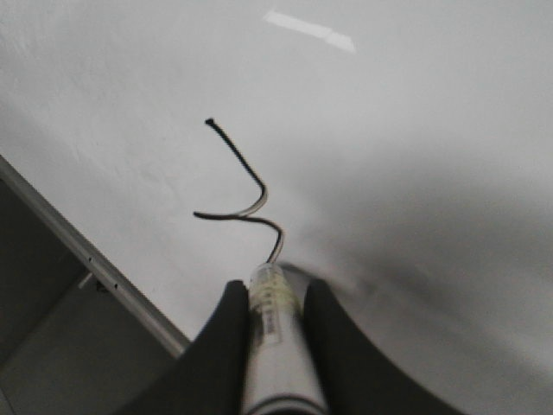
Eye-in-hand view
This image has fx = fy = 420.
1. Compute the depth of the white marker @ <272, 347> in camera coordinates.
About 7.8cm.
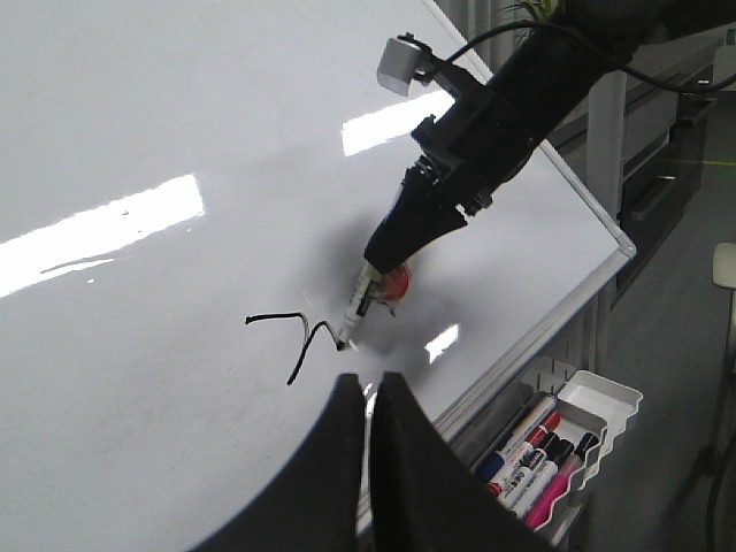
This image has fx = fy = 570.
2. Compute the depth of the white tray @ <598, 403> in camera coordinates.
About 73.1cm.
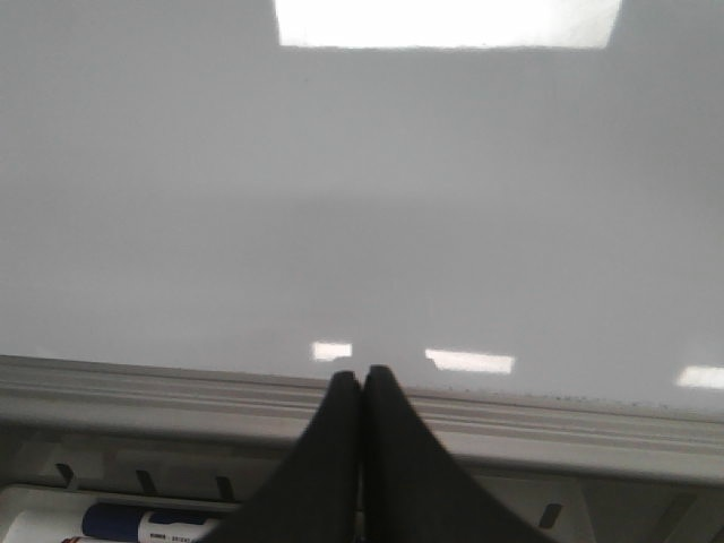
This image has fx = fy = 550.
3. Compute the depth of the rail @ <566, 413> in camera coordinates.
About 23.1cm.
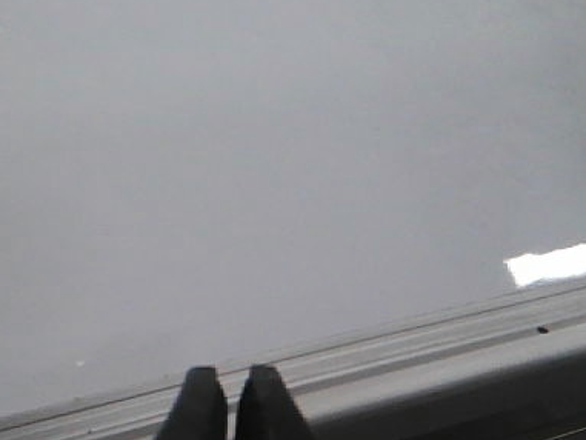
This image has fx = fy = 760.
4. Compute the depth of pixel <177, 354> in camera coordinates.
About 17.7cm.
